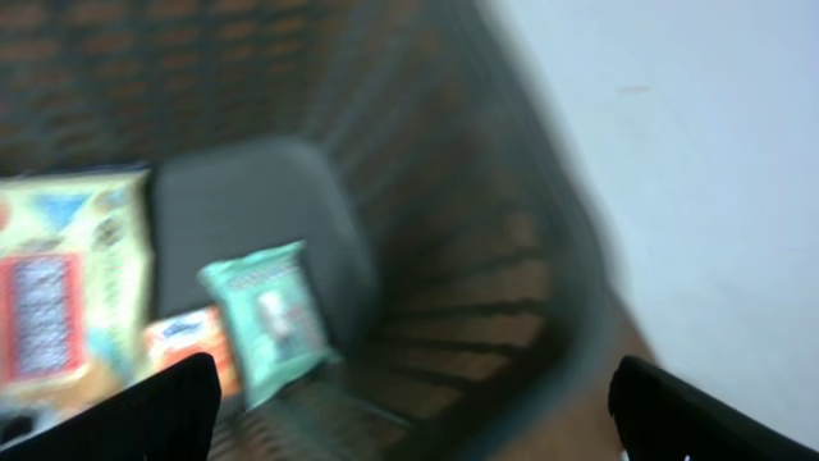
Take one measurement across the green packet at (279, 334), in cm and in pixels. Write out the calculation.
Actual span ≈ 12.3 cm
Edges: (249, 253), (296, 379)
Apparent span = sqrt((296 - 249)^2 + (379 - 253)^2) = 134 px
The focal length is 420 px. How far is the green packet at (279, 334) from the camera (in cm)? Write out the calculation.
Depth = focal length * actual span / apparent span = 420 * 12.3 / 134 = 38.6 cm
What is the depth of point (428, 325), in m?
0.34
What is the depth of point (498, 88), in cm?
25.9
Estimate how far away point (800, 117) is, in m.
0.40
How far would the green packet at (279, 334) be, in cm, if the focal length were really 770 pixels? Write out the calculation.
Depth = focal length * actual span / apparent span = 770 * 12.3 / 134 = 70.7 cm
